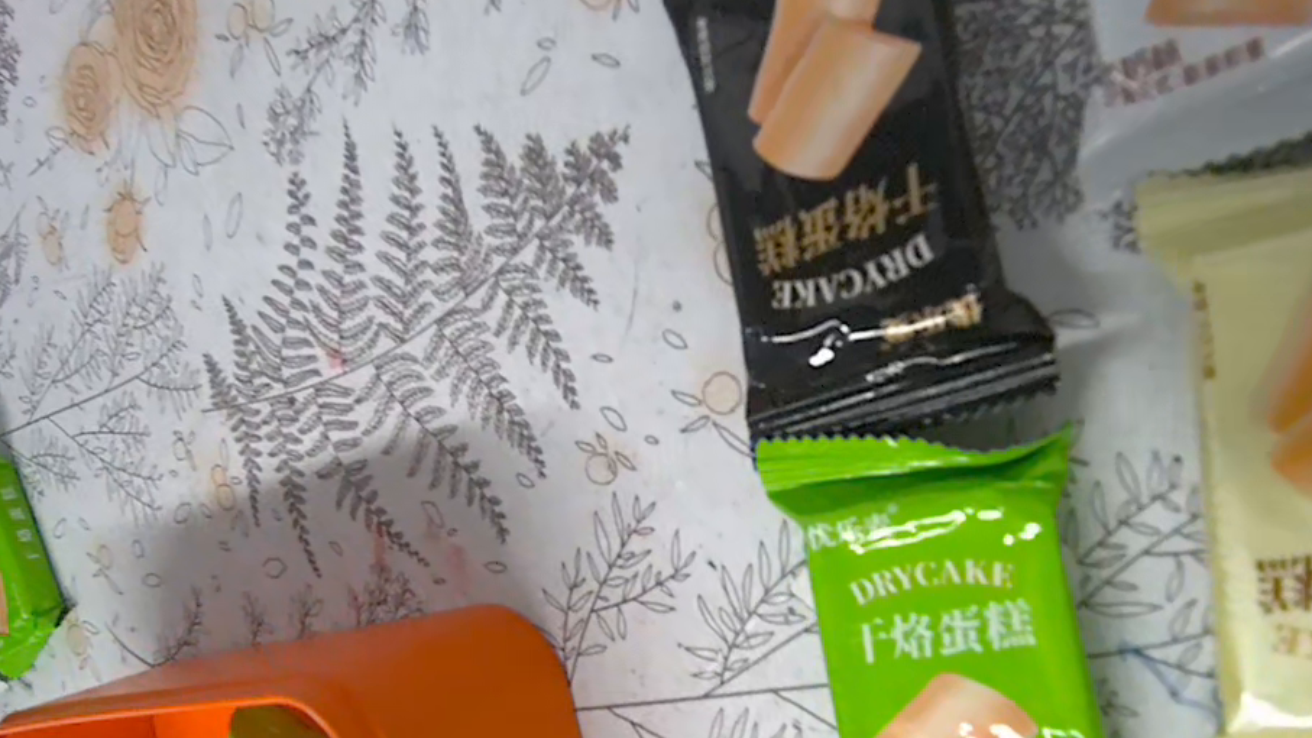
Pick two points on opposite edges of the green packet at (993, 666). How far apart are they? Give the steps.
True size ≈ 4.2 cm
Edges: (833, 702), (1083, 646)
Size in the image = sqrt((1083 - 833)^2 + (702 - 646)^2) = 256 px
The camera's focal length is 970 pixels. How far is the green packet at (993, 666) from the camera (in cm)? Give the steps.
Depth = focal length * true size / size in the image = 970 * 4.2 / 256 = 15.9 cm
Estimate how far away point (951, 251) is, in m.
0.145
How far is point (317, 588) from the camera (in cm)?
27.1
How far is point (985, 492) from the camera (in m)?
0.150
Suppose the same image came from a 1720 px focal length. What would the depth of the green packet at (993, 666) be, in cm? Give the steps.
Depth = focal length * true size / size in the image = 1720 * 4.2 / 256 = 28.2 cm
